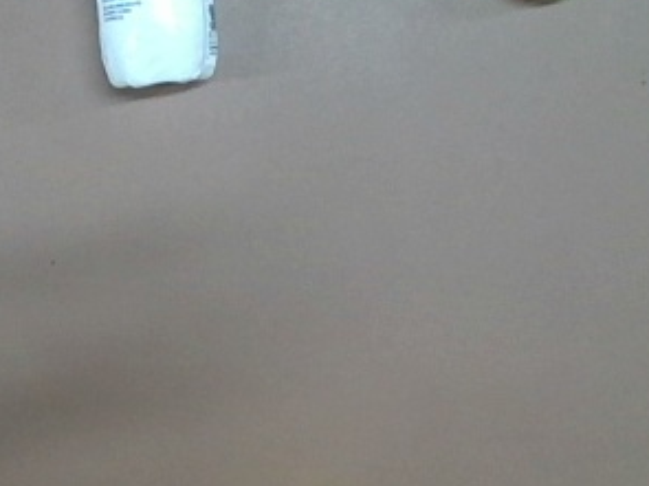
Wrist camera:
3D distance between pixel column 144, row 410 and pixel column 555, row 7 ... 41 centimetres
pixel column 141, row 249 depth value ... 60 centimetres
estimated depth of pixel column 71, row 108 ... 58 centimetres
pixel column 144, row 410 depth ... 62 centimetres
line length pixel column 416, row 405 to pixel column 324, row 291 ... 11 centimetres
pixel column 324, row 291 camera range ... 63 centimetres
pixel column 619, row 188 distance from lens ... 65 centimetres
